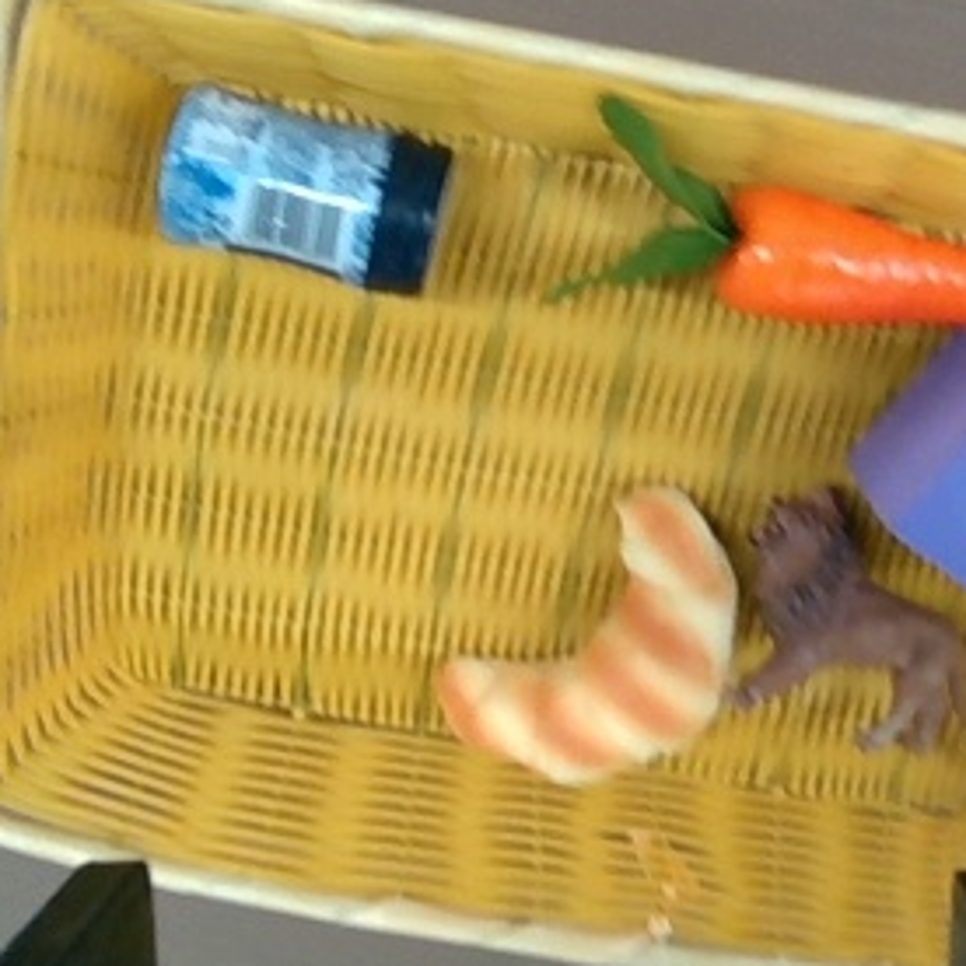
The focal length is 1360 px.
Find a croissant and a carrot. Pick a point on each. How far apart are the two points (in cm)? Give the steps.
Croissant: pixel (589, 715), depth ≈ 45.7 cm
Carrot: pixel (792, 253), depth ≈ 41.2 cm
Difference across the image ≈ 16.3 cm
Depth difference = 45.7 − 41.2 = 4.5 cm
Total distance = √(difference across the image² + depth difference²) = √(16.3² + 4.5²) = 16.9 cm
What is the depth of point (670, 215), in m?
0.439
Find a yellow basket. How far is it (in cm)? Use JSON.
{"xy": [264, 488], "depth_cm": 46.1}
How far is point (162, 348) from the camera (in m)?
0.445
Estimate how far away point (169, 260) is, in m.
0.436
